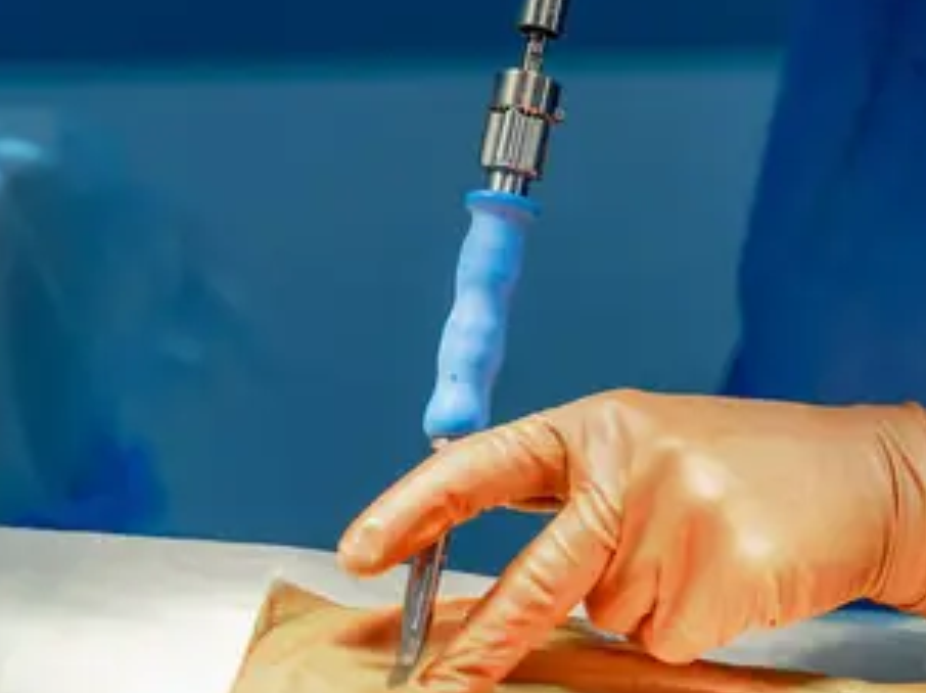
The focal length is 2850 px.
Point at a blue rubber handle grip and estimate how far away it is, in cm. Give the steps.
Position in the image: (479, 314)
Opposite edges: (452, 436), (504, 191)
Span in the image = √((504 − 452)² + (436 − 191)²) = 250 px
True span ≈ 7.9 cm
Distance = focal length × true span ÷ span in the image = 2850 × 7.9 ÷ 250 = 90.1 cm
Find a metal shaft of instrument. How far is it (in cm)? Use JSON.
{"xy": [513, 142], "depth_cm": 90.8}
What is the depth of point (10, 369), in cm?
128.8
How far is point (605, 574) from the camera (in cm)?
84.9
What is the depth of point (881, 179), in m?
1.153
